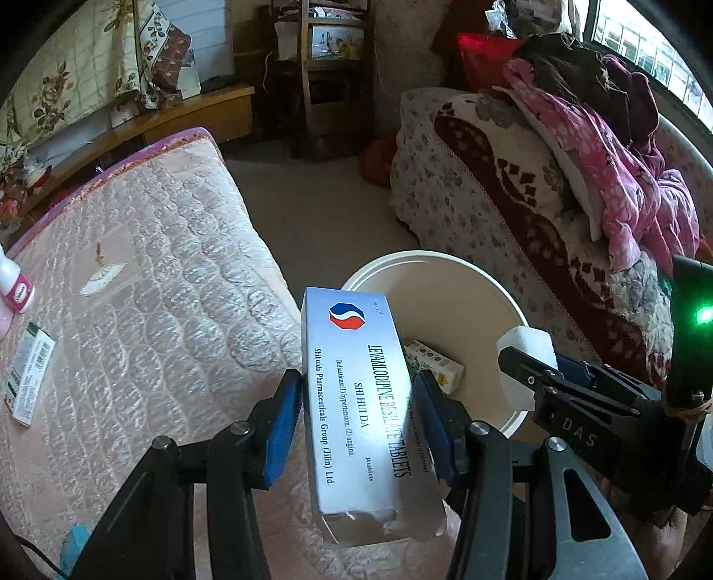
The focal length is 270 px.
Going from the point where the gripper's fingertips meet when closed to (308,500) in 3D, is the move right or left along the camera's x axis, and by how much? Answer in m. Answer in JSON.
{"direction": "left", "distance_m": 0.027}

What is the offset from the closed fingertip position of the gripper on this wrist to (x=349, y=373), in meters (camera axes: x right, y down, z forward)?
(-0.002, -0.007, -0.020)

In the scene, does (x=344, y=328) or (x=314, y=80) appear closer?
(x=344, y=328)

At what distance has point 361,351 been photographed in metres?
0.120

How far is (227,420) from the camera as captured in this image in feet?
0.488

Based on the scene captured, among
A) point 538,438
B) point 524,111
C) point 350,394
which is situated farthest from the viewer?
point 538,438

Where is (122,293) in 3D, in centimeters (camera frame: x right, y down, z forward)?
(-22.5, -1.3, 19.3)

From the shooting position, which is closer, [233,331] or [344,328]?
[344,328]

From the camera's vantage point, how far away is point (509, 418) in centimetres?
25.9

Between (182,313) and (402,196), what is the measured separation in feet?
2.592

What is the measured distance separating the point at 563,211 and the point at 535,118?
8.33 inches

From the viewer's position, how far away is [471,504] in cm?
4.9

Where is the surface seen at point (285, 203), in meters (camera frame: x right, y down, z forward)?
(-0.274, -0.401, 0.988)

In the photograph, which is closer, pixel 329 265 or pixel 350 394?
pixel 350 394

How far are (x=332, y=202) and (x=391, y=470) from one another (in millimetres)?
1027

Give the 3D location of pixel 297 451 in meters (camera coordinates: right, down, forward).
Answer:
(-0.034, 0.085, 0.143)

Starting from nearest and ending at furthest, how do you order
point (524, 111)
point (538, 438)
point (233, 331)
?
point (233, 331) < point (524, 111) < point (538, 438)

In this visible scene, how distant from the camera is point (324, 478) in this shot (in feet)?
0.260

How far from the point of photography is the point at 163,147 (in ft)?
1.249

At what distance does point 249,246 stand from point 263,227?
0.744 m

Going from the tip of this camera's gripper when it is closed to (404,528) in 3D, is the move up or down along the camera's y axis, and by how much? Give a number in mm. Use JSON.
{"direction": "down", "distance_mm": 41}

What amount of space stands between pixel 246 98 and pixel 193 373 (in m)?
1.296

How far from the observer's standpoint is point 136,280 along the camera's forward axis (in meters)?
0.202

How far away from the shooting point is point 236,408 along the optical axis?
0.505 ft

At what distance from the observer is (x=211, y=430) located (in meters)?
0.143

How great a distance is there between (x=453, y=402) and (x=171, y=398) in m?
0.176

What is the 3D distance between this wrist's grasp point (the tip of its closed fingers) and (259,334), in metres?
0.088
